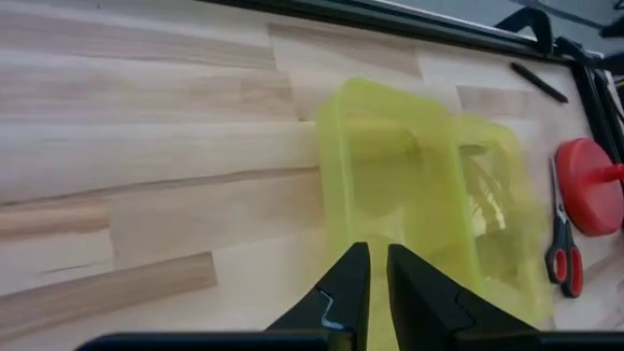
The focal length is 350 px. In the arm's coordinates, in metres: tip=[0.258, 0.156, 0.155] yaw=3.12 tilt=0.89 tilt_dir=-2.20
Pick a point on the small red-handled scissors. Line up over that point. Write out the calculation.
Small red-handled scissors: at (563, 254)
Where the gripper would land: (233, 290)
Offset right in the image ~ 0.392 m
Offset up in the image ~ 0.056 m
Image right, in the arm's axes = (cos(yaw), sin(yaw)) = (cos(3.12), sin(3.12)) = (-1.000, 0.022)
Image up, in the arm's axes = (-sin(yaw), cos(yaw)) = (-0.022, -1.000)
Move = offset right * image right + offset up * image up = 0.392 * (-1.000, 0.022) + 0.056 * (-0.022, -1.000) = (-0.393, -0.047) m
Target = tip + move = (0.258, 0.156) + (-0.393, -0.047) = (-0.135, 0.109) m
Distance to move = sqrt((-0.393)**2 + (-0.047)**2) = 0.396 m
Already lined up (within 0.02 m)? 0.396 >= 0.02, so no
